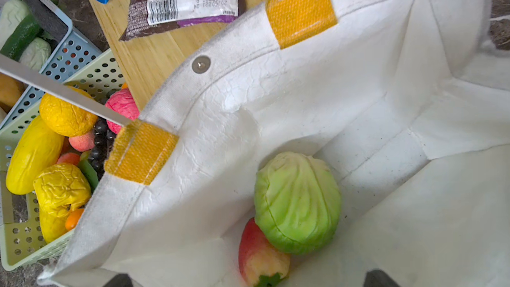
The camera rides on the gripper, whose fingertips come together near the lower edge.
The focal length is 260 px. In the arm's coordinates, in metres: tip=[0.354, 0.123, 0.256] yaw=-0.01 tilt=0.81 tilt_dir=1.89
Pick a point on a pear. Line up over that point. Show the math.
Pear: at (260, 257)
Where the gripper would land: (301, 245)
Error right in the image ≈ -0.047 m
Error up in the image ≈ -0.014 m
Image right, in the arm's axes = (cos(yaw), sin(yaw)) = (cos(-0.01), sin(-0.01)) = (1.000, -0.010)
Image up, in the arm's axes = (-sin(yaw), cos(yaw)) = (0.010, 1.000)
Move = error right × image right + error up × image up = -0.047 × (1.000, -0.010) + (-0.014) × (0.010, 1.000) = (-0.047, -0.014) m
Target = tip + move = (0.354, 0.123) + (-0.047, -0.014) = (0.307, 0.109) m
Distance to move = √((-0.047)² + (-0.014)²) = 0.049 m
Lined up before the move (within 0.02 m)? 0.049 ≥ 0.02, so no
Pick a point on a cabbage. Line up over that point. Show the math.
Cabbage: at (296, 203)
Where the gripper would land: (301, 245)
Error right in the image ≈ 0.000 m
Error up in the image ≈ 0.035 m
Image right, in the arm's axes = (cos(yaw), sin(yaw)) = (cos(-0.01), sin(-0.01)) = (1.000, -0.010)
Image up, in the arm's axes = (-sin(yaw), cos(yaw)) = (0.010, 1.000)
Move = error right × image right + error up × image up = 0.000 × (1.000, -0.010) + 0.035 × (0.010, 1.000) = (0.000, 0.035) m
Target = tip + move = (0.354, 0.123) + (0.000, 0.035) = (0.354, 0.158) m
Distance to move = √(0.000² + 0.035²) = 0.035 m
Lined up before the move (within 0.02 m)? 0.035 ≥ 0.02, so no
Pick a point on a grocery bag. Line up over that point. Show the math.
Grocery bag: at (240, 90)
Where the gripper would land: (301, 245)
Error right in the image ≈ -0.030 m
Error up in the image ≈ 0.114 m
Image right, in the arm's axes = (cos(yaw), sin(yaw)) = (cos(-0.01), sin(-0.01)) = (1.000, -0.010)
Image up, in the arm's axes = (-sin(yaw), cos(yaw)) = (0.010, 1.000)
Move = error right × image right + error up × image up = -0.030 × (1.000, -0.010) + 0.114 × (0.010, 1.000) = (-0.029, 0.114) m
Target = tip + move = (0.354, 0.123) + (-0.029, 0.114) = (0.325, 0.237) m
Distance to move = √((-0.029)² + 0.114²) = 0.118 m
Lined up before the move (within 0.02 m)? 0.118 ≥ 0.02, so no
